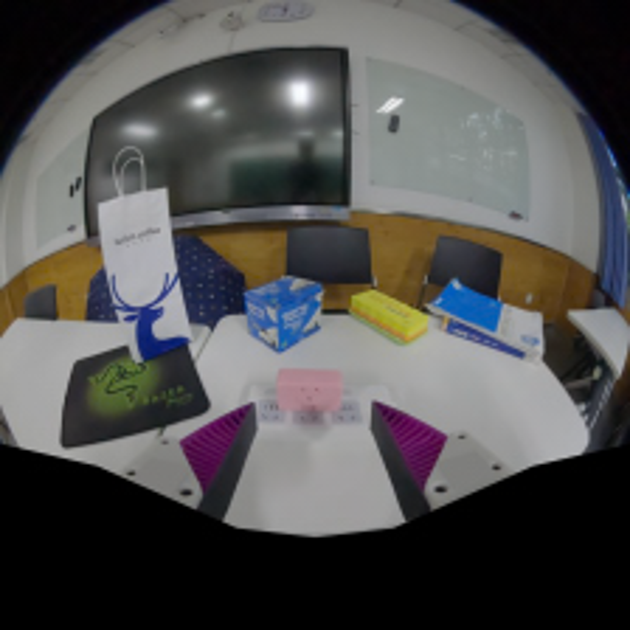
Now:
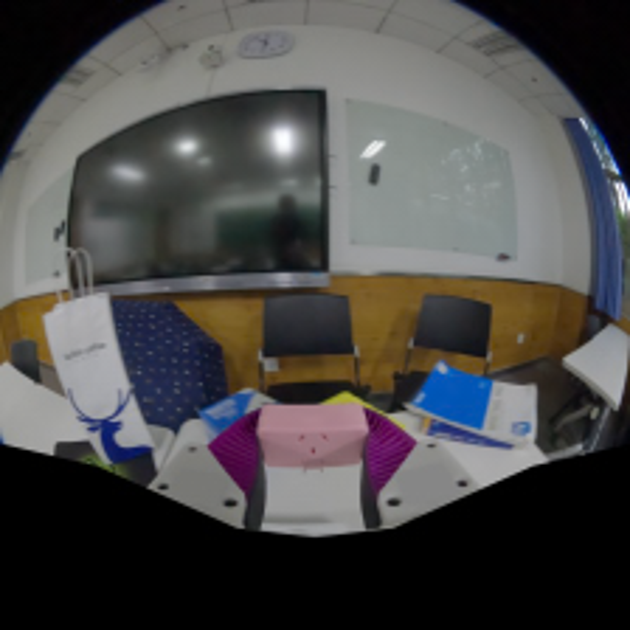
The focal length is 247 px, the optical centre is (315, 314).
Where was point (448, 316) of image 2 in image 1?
[461, 257]
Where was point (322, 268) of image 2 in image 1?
[343, 203]
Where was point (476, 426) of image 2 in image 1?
[490, 328]
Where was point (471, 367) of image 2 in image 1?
hidden
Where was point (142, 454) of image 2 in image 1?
[178, 345]
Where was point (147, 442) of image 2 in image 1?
[185, 333]
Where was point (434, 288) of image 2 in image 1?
[449, 233]
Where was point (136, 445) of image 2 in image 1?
[173, 336]
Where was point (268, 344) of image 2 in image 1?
[291, 269]
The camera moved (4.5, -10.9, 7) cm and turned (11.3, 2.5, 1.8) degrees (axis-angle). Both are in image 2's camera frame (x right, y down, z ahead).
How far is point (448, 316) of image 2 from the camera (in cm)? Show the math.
Match in image 1: (461, 257)
Lens distortion: too large to triangulate
Depth ≈ 117.7 cm
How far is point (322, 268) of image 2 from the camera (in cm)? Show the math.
Match in image 1: (343, 203)
Lens distortion: too large to triangulate
Depth ≈ 125.1 cm
